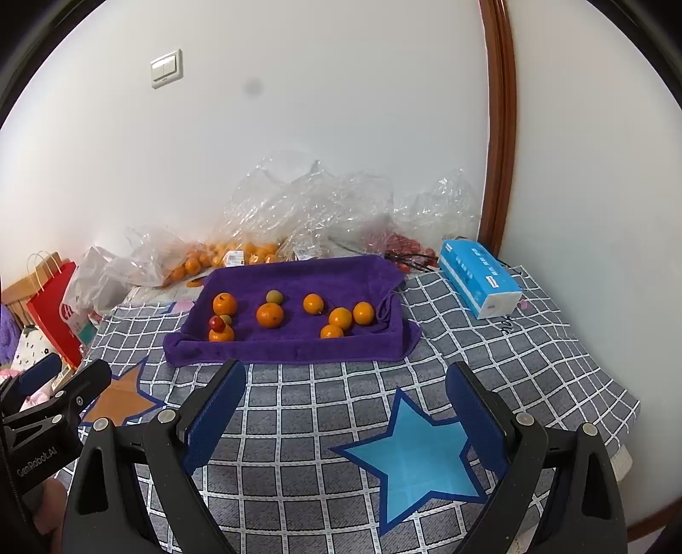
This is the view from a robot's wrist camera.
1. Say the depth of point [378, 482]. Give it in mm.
I'd estimate 205 mm.
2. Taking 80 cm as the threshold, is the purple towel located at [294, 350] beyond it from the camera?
No.
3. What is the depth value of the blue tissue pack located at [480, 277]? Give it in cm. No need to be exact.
I'd say 37 cm.
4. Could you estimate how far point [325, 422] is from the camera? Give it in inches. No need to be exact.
Approximately 11 in.
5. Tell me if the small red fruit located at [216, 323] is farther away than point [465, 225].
No.
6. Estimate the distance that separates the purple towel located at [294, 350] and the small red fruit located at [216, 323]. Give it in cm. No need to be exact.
~12 cm
